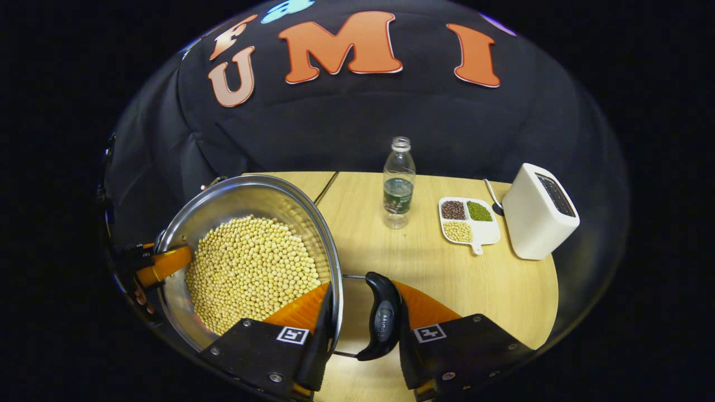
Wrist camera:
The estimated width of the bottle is 5.5 centimetres.
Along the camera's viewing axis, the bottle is 29.3 centimetres out.
